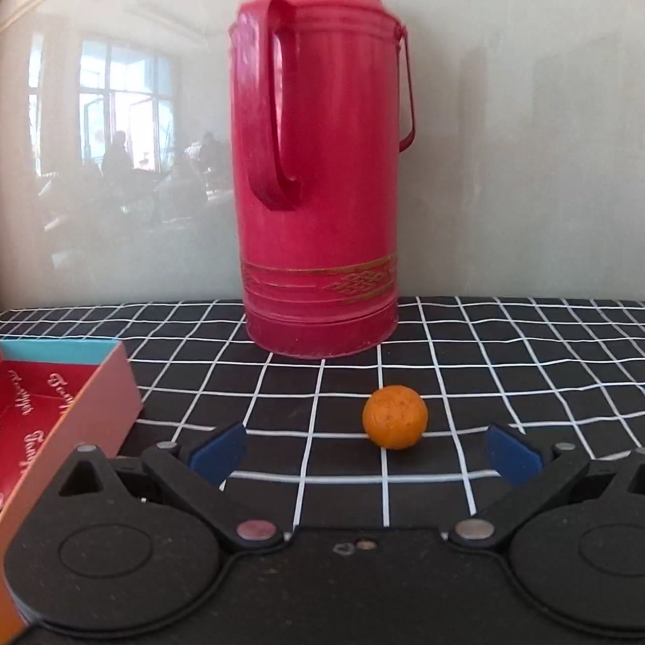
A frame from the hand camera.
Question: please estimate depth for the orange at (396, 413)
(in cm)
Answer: Estimated at 20.6 centimetres.

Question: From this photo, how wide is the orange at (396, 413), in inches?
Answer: I'd estimate 1.5 inches.

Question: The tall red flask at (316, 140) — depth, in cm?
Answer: About 22.7 centimetres.

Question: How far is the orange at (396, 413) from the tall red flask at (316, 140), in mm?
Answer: About 187 millimetres.

